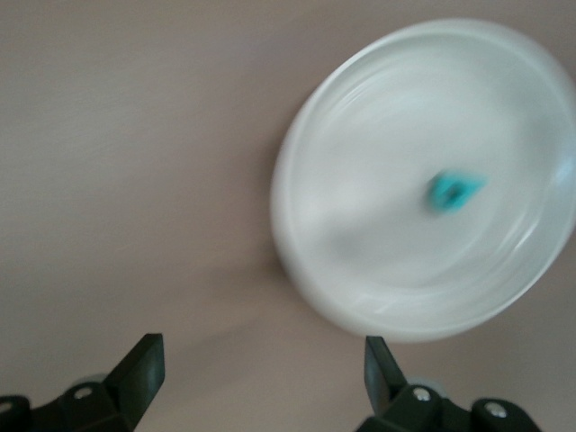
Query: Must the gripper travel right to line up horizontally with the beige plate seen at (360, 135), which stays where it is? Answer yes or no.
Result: yes
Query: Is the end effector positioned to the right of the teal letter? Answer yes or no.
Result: no
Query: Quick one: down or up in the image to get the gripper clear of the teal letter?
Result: down
